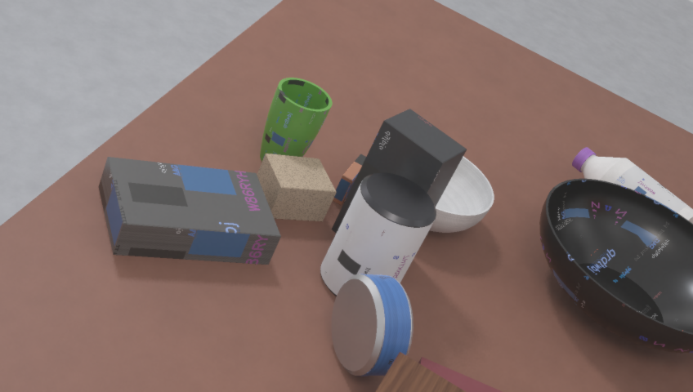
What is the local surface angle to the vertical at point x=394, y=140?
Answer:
~0°
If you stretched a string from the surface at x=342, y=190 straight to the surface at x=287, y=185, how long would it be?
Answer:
~3.6in
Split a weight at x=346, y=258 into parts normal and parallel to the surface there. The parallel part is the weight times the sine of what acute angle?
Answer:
~90°
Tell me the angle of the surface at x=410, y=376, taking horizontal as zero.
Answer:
~0°
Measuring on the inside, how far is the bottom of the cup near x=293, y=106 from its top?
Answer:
~3.2in
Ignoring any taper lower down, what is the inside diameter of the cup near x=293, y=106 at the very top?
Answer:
~2.0in
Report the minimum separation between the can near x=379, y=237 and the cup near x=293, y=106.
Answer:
~4.7in
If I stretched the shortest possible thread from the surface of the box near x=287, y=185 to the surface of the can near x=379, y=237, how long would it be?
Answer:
~2.0in
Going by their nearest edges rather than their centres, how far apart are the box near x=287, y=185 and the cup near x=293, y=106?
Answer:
~0.7in
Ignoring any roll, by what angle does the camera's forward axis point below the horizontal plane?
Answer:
~32°
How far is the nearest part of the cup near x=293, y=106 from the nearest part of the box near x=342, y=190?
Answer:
~1.8in
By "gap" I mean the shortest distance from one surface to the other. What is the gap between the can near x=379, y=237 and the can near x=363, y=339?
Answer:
~0.8in
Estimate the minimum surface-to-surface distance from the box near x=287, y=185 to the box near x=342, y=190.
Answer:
~0.9in
